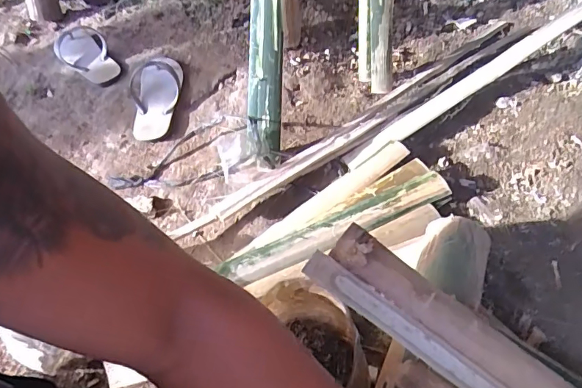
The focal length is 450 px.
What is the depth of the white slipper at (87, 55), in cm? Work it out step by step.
Opposite edges: (60, 33), (120, 73)
Actual size across the line of sight ≈ 17.4 cm
Apparent size = sqrt((120 - 60)^2 + (73 - 33)^2) = 72 px
Distance = focal length * actual size / apparent size = 450 * 17.4 / 72 = 108.7 cm
